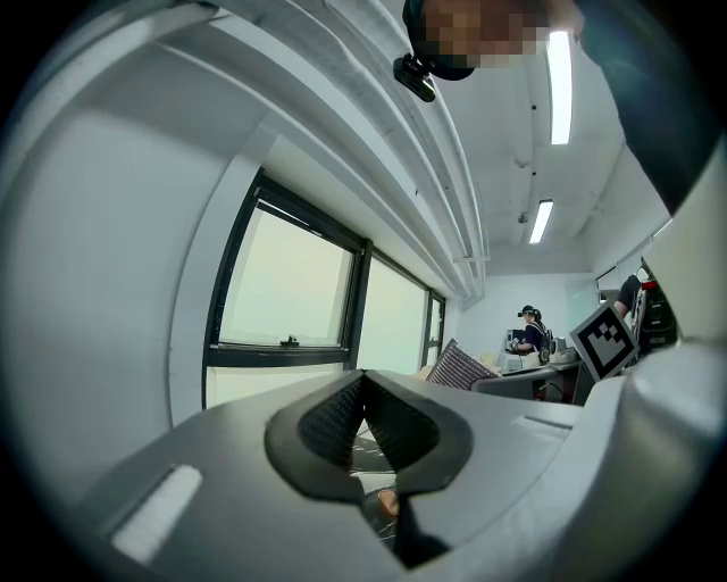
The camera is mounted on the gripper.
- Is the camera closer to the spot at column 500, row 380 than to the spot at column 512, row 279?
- Yes
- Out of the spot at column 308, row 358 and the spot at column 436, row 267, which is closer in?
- The spot at column 308, row 358
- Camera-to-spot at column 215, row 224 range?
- 378 millimetres
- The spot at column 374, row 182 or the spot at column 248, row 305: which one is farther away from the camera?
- The spot at column 374, row 182
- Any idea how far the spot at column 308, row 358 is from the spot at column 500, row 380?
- 974 millimetres
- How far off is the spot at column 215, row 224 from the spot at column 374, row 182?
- 918 millimetres
